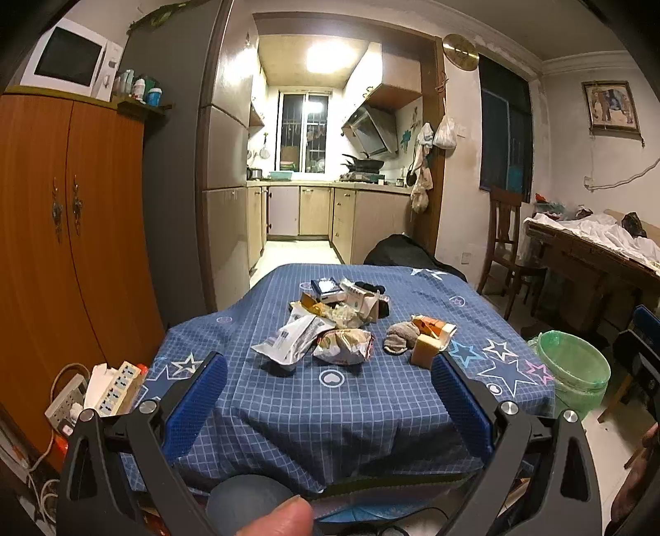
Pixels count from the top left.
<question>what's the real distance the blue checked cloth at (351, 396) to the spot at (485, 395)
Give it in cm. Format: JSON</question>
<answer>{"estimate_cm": 27.2}</answer>
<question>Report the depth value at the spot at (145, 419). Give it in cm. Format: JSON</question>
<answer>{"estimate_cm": 5.6}</answer>
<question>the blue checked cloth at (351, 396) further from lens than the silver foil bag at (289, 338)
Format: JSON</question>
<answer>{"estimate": false}</answer>
